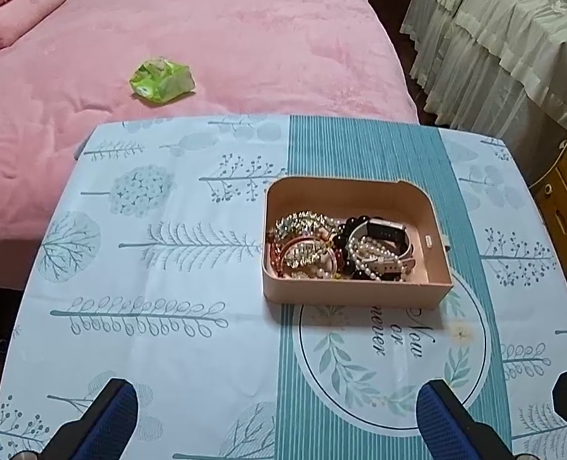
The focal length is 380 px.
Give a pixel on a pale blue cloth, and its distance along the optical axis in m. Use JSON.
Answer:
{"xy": [151, 259], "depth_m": 0.381}

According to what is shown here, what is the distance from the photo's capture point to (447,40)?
148.7 centimetres

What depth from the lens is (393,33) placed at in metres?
2.29

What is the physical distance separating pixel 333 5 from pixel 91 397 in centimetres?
139.6

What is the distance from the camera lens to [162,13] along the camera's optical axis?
1.18m

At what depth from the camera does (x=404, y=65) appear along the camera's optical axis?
199.3 centimetres

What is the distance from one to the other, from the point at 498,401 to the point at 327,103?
0.66 metres

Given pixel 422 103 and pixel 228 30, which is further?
pixel 422 103

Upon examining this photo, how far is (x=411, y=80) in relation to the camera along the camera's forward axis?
6.187 ft

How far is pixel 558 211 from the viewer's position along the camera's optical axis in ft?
3.11

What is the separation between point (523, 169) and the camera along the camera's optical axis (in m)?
1.09

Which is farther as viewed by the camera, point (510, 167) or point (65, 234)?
point (510, 167)

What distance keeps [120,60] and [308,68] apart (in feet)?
1.72

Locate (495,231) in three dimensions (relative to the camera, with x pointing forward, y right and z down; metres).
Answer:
(0.426, 0.268, -0.006)

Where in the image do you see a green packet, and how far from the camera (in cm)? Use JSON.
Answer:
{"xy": [161, 78], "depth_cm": 74.0}

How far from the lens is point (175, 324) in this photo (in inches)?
13.25

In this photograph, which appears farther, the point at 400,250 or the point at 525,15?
the point at 525,15

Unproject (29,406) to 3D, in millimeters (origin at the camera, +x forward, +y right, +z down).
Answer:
(272, -246, 161)

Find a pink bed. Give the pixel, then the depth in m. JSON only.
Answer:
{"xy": [213, 38], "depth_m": 0.989}

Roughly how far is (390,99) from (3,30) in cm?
159.5

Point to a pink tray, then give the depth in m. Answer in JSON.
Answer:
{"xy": [433, 241], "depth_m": 0.368}
